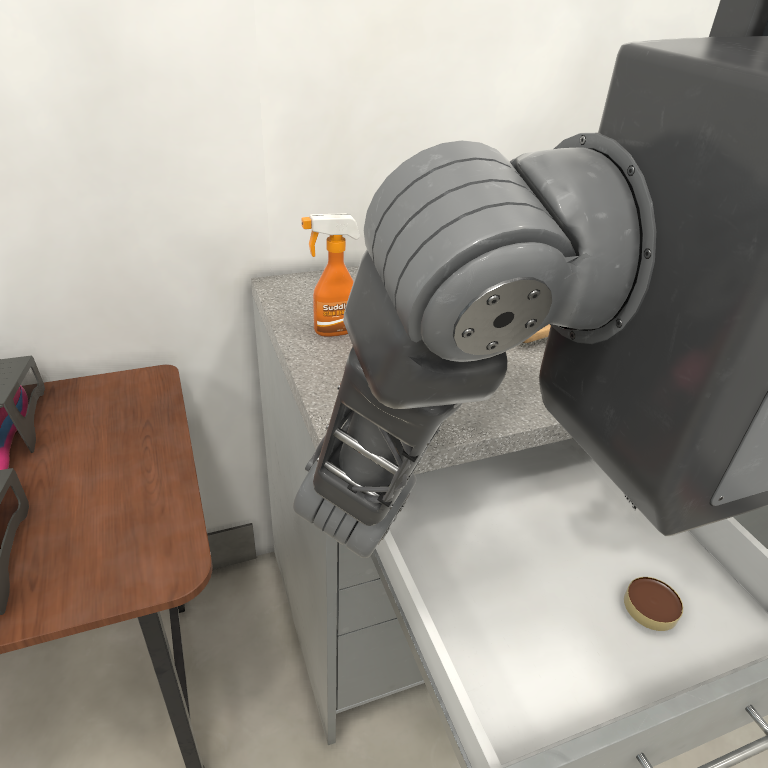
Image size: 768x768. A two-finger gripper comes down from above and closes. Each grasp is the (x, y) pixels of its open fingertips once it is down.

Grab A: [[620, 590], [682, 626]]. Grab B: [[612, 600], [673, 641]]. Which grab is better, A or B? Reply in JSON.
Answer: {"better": "A", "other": "slips"}

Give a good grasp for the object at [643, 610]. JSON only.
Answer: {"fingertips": [[621, 588], [684, 624]]}

